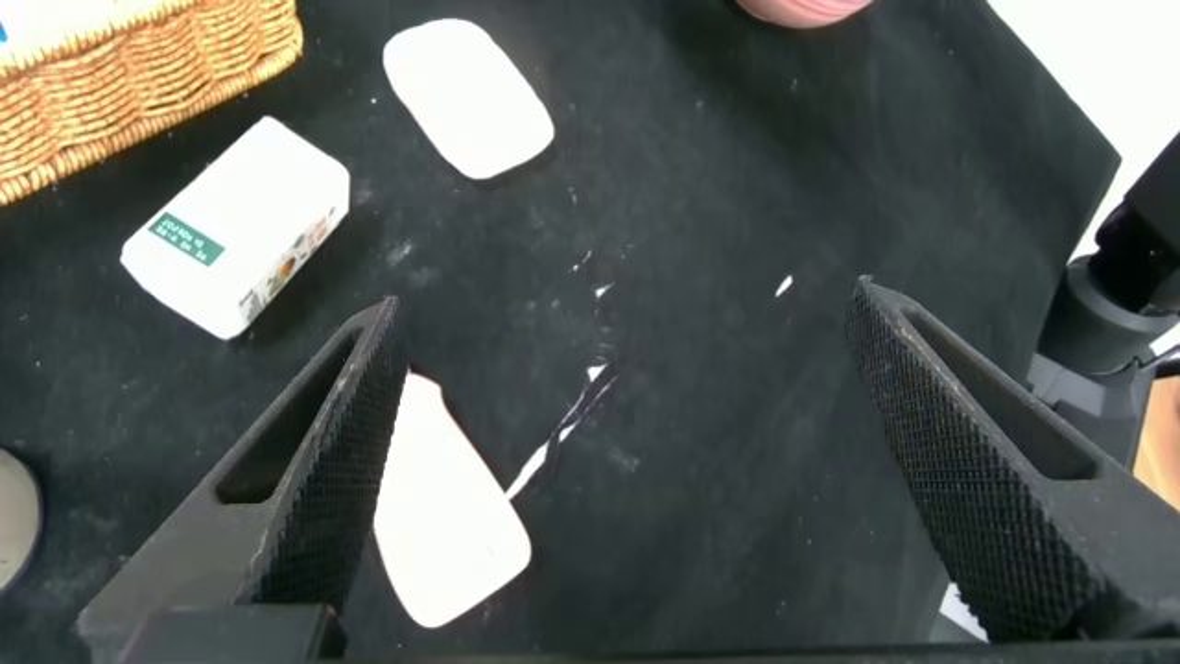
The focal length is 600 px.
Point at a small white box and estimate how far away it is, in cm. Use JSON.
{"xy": [231, 238], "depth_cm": 22.2}
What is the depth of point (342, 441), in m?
0.088
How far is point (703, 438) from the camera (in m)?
0.316
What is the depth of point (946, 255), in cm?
45.0
